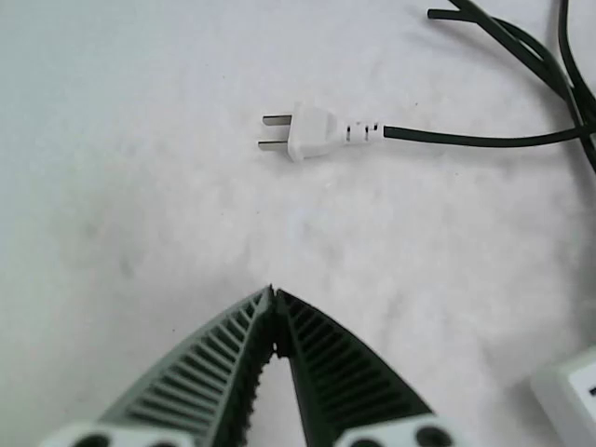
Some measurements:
1. Is the point at [354, 369] or is the point at [166, 31] the farther one from the camera? Reply in plain English.
For the point at [354, 369] versus the point at [166, 31], the deeper object is the point at [166, 31].
2. Which one is more in the foreground, the point at [591, 256] or the point at [191, 401]? Reply in plain English.
The nearer to the camera, of the point at [591, 256] and the point at [191, 401], is the point at [191, 401].
3. depth of the point at [303, 41]
[inches] Reply in plain English.
Relative to the camera, the point at [303, 41] sits at a depth of 7.1 inches.
4. Compute the depth of the point at [334, 403] in camera coordinates. [inches] Reply in plain English.
Seen from the camera, the point at [334, 403] lies at a depth of 3.3 inches.
